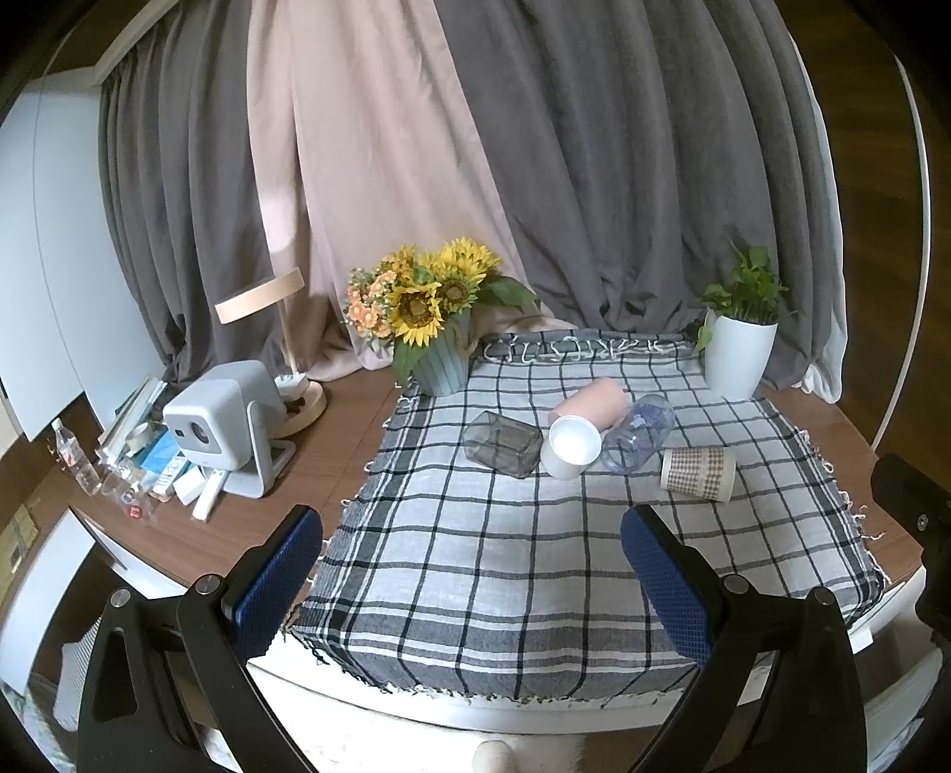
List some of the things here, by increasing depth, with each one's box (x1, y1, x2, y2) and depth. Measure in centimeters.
brown patterned paper cup: [660, 447, 736, 503], 35.4 cm
checkered tablecloth: [292, 331, 884, 700], 36.6 cm
white projector: [163, 360, 295, 520], 42.0 cm
white cup: [540, 416, 602, 480], 42.4 cm
clear plastic bottle: [601, 394, 675, 475], 42.8 cm
transparent grey plastic box: [463, 411, 543, 479], 45.2 cm
white potted plant: [697, 246, 787, 401], 46.8 cm
pink cup: [549, 378, 629, 432], 48.9 cm
sunflower bouquet vase: [344, 238, 537, 396], 51.2 cm
wooden desk lamp: [215, 268, 326, 438], 68.4 cm

